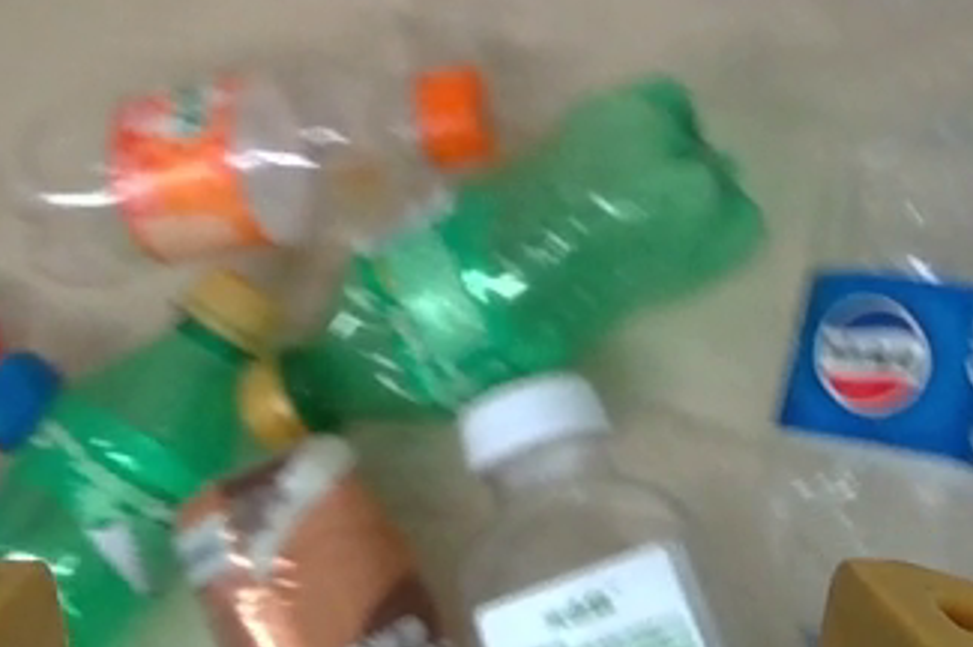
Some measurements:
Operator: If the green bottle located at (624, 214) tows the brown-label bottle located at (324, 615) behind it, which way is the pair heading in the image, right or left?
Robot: right
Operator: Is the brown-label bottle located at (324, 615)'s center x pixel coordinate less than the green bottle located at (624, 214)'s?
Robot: yes
